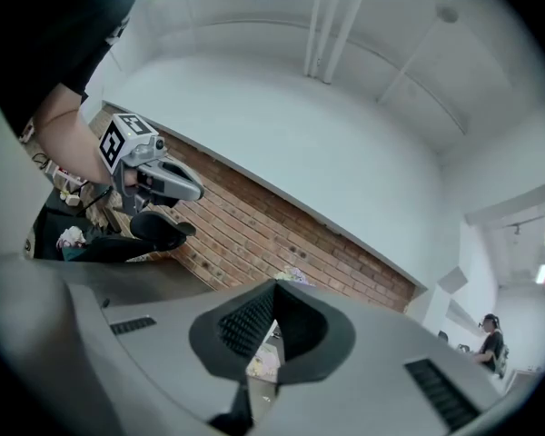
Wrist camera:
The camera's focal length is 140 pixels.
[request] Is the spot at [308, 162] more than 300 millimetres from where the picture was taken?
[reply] yes
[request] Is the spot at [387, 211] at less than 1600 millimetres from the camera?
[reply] yes
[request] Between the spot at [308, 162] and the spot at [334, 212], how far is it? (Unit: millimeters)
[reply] roughly 344 millimetres
